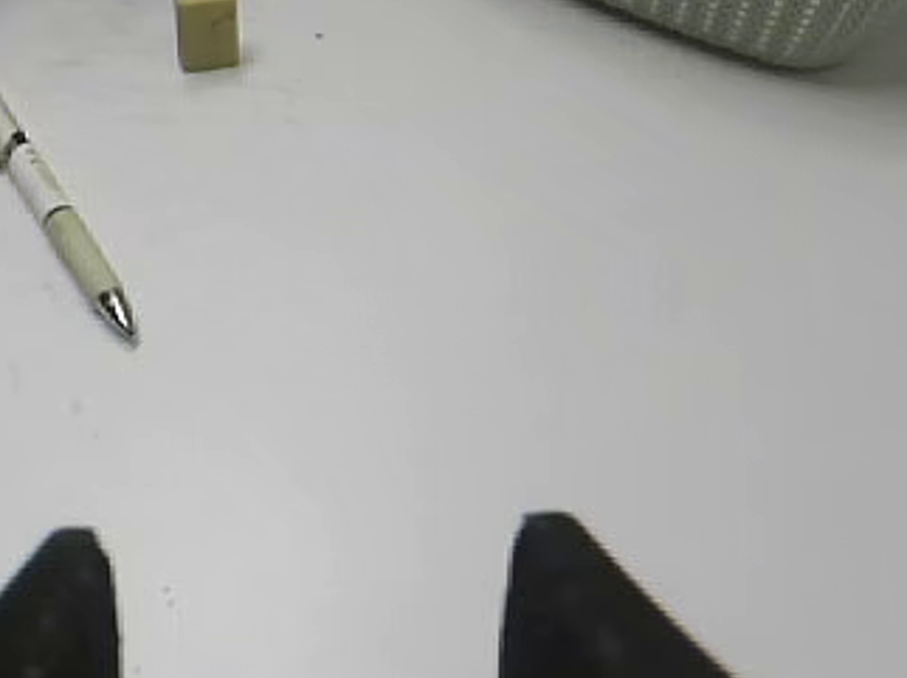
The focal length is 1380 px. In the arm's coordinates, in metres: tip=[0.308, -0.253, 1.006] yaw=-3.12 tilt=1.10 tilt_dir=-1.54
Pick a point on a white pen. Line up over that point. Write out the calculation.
White pen: at (46, 192)
Spot straight below the gripper: below the image
Error right in the image ~ -0.086 m
Error up in the image ~ 0.266 m
Image right, in the arm's axes = (cos(yaw), sin(yaw)) = (cos(-3.12), sin(-3.12)) = (-1.000, -0.022)
Image up, in the arm's axes = (-sin(yaw), cos(yaw)) = (0.022, -1.000)
Move = error right * image right + error up * image up = -0.086 * (-1.000, -0.022) + 0.266 * (0.022, -1.000) = (0.092, -0.264) m
New position = tip + move = (0.308, -0.253) + (0.092, -0.264) = (0.400, -0.517) m
Distance to move = sqrt(0.092**2 + (-0.264)**2) = 0.280 m
Lined up to begin with (within 0.02 m)? 0.280 >= 0.02, so no
